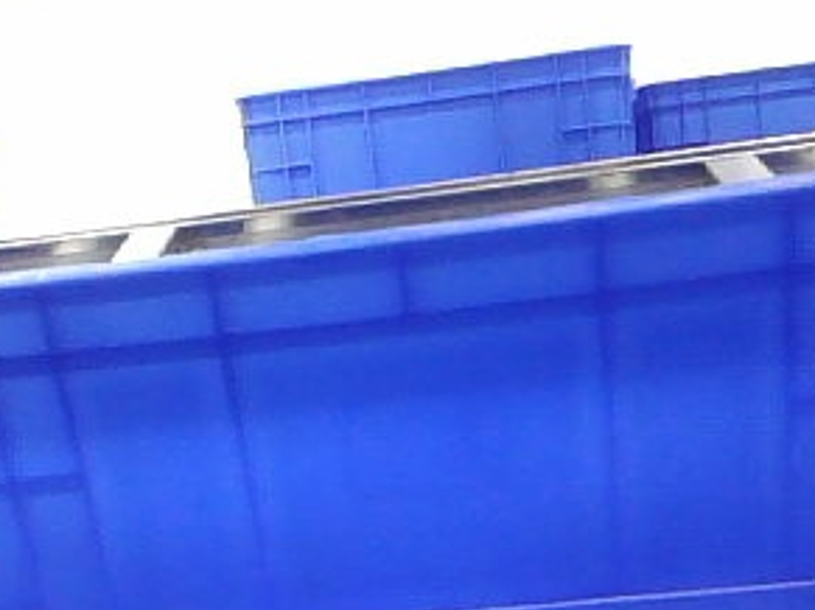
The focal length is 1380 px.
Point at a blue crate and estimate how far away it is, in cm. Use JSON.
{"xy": [547, 110], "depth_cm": 152.1}
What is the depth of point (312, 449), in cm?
52.6
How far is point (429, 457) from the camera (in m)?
0.524
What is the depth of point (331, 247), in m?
0.496
